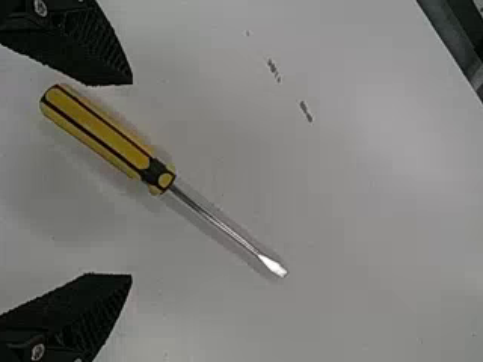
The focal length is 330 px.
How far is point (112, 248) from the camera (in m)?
0.194
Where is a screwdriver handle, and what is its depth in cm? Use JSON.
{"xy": [68, 109], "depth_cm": 16.4}
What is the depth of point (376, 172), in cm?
26.0
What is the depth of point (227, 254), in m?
0.219
